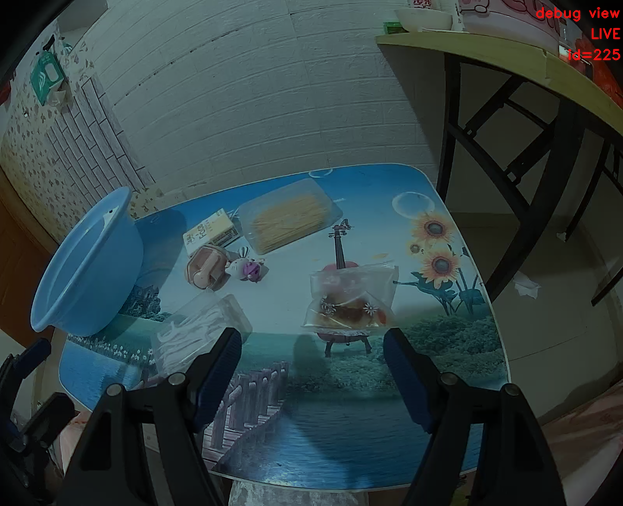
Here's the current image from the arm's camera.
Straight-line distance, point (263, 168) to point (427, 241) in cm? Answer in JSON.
{"estimate_cm": 68.9}
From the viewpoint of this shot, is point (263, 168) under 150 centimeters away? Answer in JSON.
{"estimate": true}
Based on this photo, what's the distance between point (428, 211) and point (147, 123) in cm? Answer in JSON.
{"estimate_cm": 90.5}
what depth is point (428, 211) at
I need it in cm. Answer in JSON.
{"estimate_cm": 23.4}
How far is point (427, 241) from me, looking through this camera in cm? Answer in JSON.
{"estimate_cm": 20.9}
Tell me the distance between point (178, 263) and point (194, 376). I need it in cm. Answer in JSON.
{"estimate_cm": 23.1}
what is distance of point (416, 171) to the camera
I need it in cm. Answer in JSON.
{"estimate_cm": 28.6}
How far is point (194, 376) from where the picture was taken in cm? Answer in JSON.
{"estimate_cm": 7.4}
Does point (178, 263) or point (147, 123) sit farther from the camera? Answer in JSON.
{"estimate": "point (147, 123)"}
